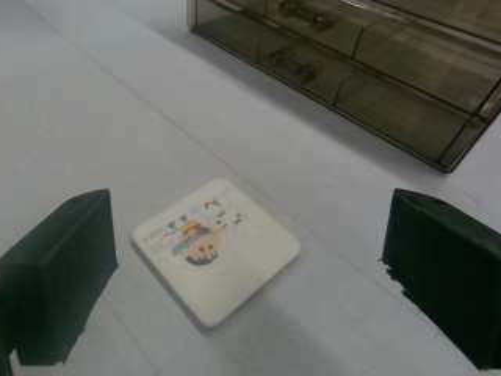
Query: Is the card seen at (218,246) more than 40 millimetres in width? (yes/no)
Result: yes
